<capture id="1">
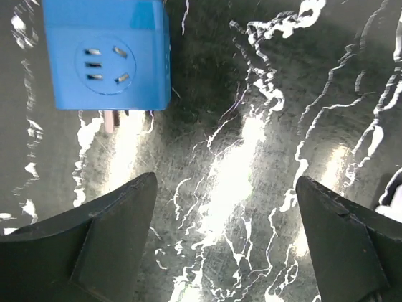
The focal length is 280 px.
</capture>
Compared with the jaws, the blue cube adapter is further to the left in the image.
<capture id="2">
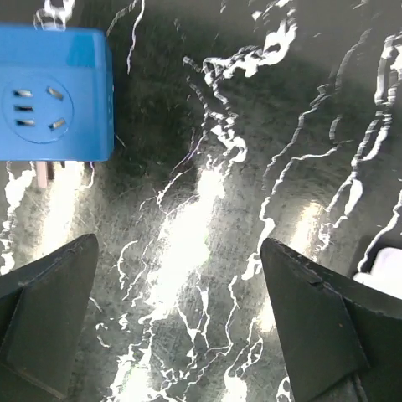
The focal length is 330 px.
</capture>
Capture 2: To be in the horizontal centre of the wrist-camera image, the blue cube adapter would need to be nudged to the right.
